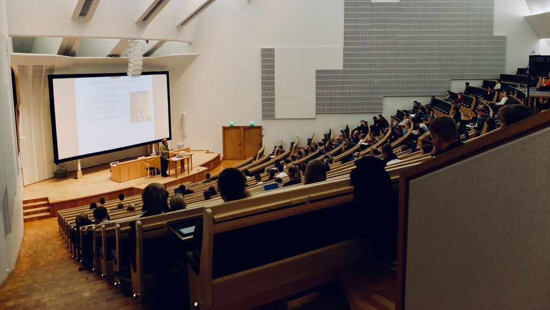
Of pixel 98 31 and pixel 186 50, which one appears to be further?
pixel 186 50

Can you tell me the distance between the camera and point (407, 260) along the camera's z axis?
5.57 ft

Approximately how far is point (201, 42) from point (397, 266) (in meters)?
13.2

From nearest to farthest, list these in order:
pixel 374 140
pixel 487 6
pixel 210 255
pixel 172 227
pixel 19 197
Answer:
pixel 210 255, pixel 172 227, pixel 19 197, pixel 374 140, pixel 487 6

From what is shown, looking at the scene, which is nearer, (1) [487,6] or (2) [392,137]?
(2) [392,137]

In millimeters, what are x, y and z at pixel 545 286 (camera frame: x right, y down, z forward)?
(750, 363, 1286)

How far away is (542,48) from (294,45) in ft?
24.6

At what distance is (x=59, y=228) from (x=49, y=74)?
406 cm

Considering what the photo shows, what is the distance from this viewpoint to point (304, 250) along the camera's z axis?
8.36ft

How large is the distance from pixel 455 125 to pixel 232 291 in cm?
137

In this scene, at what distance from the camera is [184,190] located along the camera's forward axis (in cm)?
718

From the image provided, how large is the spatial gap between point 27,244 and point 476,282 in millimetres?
7640

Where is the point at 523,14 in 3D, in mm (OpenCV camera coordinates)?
(7408, -4191, 13805)

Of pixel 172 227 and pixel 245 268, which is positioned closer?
pixel 245 268

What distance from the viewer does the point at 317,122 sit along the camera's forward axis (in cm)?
1443

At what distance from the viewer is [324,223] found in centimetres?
260

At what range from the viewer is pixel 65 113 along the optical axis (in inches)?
426

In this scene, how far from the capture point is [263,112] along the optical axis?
1440 cm

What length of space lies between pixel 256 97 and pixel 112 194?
5757 millimetres

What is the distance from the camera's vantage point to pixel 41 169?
11.0m

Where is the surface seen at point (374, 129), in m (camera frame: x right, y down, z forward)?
(2.68, -0.70, 12.53)

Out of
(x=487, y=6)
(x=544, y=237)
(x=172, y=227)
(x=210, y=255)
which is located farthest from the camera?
(x=487, y=6)

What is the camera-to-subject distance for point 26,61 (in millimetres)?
9977
